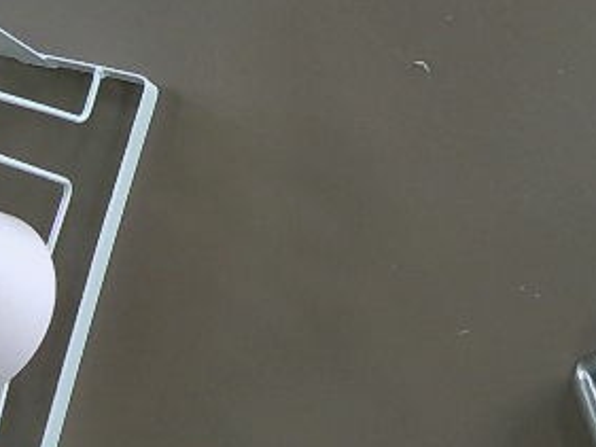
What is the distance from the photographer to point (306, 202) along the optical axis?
1.496 feet

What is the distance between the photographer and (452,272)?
1.435 ft

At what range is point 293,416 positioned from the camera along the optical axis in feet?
1.454

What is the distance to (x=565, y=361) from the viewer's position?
1.385ft

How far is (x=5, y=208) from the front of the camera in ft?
1.594

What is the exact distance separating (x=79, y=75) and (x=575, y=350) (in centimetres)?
26.8

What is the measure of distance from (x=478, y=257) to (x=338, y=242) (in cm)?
6.3

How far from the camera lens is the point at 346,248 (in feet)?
1.473

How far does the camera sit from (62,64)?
1.592 ft

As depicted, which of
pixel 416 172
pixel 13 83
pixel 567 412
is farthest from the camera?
pixel 13 83

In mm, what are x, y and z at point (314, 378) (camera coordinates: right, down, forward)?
(8, 68, 443)

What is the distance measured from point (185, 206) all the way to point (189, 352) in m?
0.067

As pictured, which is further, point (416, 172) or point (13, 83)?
point (13, 83)

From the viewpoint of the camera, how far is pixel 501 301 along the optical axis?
431 millimetres

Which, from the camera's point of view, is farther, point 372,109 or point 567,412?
point 372,109

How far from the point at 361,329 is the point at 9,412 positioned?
16.7 centimetres

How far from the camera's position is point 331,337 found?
17.50 inches

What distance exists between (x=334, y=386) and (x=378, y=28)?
0.546 ft

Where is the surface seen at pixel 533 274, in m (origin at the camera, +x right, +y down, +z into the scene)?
(0.103, 0.022, 0.430)

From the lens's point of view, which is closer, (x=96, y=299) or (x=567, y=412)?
(x=567, y=412)

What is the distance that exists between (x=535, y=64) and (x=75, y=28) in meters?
0.227

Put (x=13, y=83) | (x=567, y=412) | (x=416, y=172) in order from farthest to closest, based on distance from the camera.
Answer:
(x=13, y=83)
(x=416, y=172)
(x=567, y=412)

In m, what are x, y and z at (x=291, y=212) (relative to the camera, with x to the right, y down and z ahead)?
(-0.003, -0.005, 0.456)
